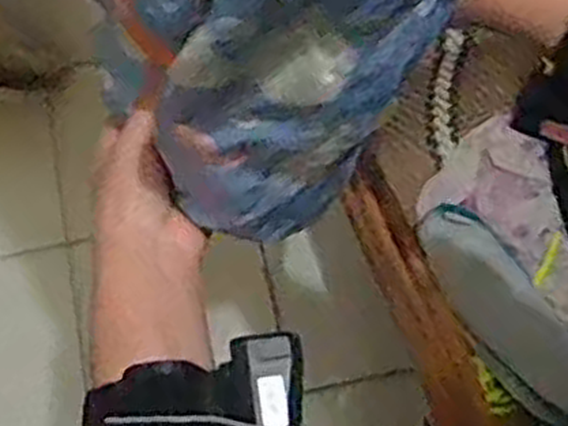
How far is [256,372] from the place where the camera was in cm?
43.7

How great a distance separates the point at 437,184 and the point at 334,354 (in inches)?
18.67

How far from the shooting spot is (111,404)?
41.6 cm

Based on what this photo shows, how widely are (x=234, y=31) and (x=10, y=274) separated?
1289 millimetres

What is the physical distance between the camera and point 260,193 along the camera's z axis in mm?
418

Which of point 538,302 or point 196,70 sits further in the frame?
point 538,302

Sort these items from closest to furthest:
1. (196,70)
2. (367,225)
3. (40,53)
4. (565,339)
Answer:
(196,70) < (367,225) < (565,339) < (40,53)

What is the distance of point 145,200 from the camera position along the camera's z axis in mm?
460

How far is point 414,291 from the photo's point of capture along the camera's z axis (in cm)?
73.8

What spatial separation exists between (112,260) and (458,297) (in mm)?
583

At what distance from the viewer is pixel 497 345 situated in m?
0.96

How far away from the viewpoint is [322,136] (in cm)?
36.7

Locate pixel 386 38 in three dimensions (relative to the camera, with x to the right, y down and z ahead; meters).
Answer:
(0.037, -0.063, 0.326)

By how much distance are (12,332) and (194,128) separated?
3.895 feet

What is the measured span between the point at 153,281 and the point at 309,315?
3.287 ft

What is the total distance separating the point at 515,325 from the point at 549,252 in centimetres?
9.8

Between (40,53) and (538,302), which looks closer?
(538,302)

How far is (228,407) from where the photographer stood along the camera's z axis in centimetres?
43.1

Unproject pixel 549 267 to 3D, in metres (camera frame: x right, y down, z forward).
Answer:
(0.289, 0.058, 1.000)

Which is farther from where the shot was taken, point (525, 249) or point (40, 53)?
point (40, 53)

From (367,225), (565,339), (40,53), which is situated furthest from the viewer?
(40,53)

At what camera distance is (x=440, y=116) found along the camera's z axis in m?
1.03

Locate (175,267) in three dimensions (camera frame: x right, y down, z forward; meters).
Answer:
(-0.055, 0.027, 0.460)
